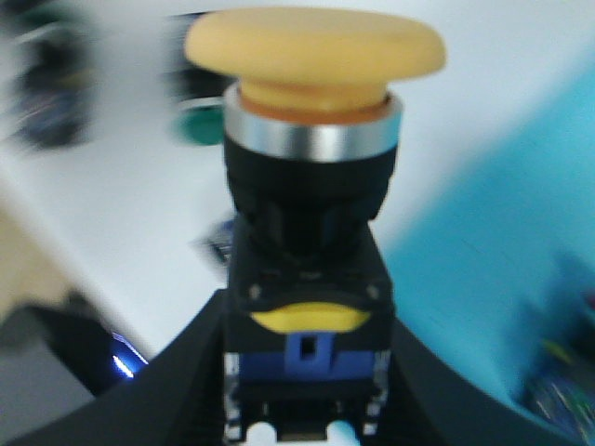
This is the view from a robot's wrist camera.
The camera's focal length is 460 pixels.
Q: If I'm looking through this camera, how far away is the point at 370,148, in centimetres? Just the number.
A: 7.5
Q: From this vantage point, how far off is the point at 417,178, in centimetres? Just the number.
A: 29.5
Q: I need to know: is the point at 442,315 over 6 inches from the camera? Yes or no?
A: yes
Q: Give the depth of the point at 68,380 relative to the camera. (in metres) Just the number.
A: 0.265
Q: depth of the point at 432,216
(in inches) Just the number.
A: 11.2
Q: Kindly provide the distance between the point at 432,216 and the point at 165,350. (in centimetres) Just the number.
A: 22.9
